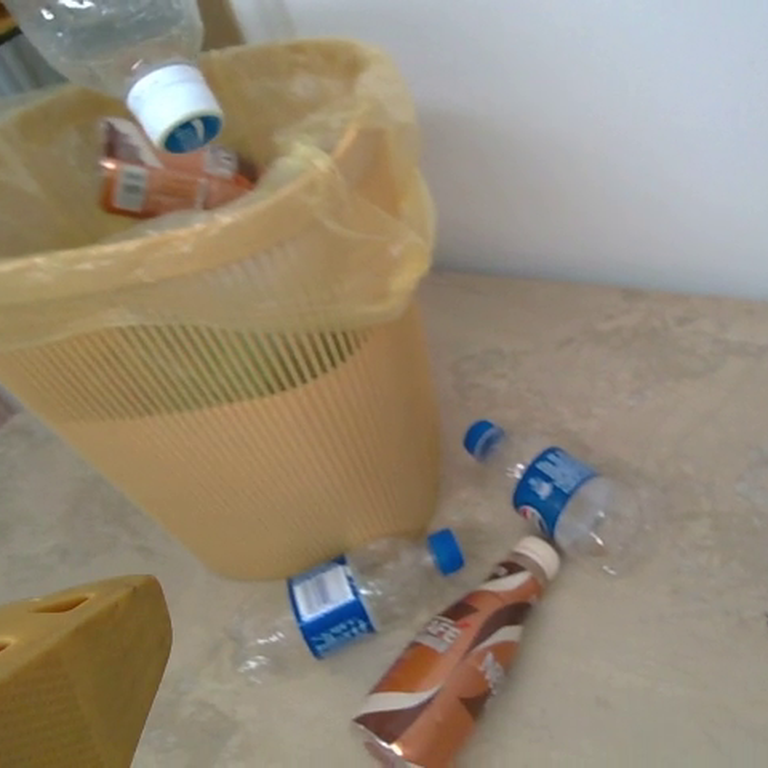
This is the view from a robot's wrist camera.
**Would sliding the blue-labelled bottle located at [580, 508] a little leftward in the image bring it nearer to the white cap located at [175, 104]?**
yes

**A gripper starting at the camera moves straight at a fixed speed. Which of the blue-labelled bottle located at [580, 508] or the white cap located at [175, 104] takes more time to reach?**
the blue-labelled bottle

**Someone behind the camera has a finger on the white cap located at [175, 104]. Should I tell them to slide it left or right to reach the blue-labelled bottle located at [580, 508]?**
right

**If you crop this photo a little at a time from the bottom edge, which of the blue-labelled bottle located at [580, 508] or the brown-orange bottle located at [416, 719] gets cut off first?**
the brown-orange bottle

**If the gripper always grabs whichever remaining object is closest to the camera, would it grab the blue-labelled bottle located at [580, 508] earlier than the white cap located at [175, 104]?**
no

